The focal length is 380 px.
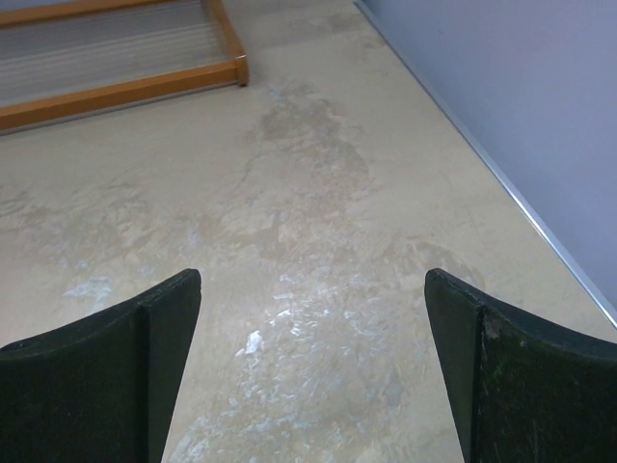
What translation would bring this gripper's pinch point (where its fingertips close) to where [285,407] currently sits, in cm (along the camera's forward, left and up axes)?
(8.9, 1.7, -9.2)

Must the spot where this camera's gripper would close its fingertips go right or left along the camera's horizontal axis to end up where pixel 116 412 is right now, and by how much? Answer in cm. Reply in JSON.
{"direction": "left", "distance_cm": 4.5}

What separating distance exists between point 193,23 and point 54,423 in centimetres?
49.3

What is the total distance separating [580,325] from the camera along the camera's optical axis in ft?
0.902

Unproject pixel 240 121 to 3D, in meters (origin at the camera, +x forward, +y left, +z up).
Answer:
(0.371, 0.073, 0.113)

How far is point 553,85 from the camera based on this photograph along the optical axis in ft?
1.019

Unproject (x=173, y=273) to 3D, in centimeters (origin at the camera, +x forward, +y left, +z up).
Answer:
(28.3, 10.6, -2.8)

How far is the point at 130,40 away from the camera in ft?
1.406

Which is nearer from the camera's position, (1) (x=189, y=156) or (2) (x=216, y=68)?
(1) (x=189, y=156)

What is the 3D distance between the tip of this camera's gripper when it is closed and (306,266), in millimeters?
141

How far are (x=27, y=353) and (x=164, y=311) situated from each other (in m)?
0.046

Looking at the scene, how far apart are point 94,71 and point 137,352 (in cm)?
41.1

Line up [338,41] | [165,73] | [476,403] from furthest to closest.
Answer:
1. [338,41]
2. [165,73]
3. [476,403]

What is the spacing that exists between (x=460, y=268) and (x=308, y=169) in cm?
15.4

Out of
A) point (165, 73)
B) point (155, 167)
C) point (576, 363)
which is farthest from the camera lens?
point (165, 73)

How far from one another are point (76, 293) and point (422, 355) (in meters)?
0.250

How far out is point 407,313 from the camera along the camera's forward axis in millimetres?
274

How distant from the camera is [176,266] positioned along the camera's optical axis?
0.286 m

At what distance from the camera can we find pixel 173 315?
121 millimetres

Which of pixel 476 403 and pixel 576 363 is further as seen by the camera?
pixel 476 403

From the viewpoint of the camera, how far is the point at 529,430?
0.078 metres

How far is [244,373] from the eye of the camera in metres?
0.248

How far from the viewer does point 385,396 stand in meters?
0.244

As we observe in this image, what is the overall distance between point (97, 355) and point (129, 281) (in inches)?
8.59

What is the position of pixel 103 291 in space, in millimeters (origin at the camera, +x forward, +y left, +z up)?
(273, 154, -40)

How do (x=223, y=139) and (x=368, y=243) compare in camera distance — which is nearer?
(x=368, y=243)

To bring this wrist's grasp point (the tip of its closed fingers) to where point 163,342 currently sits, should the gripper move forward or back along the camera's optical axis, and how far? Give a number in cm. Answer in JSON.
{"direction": "back", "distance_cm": 3.6}
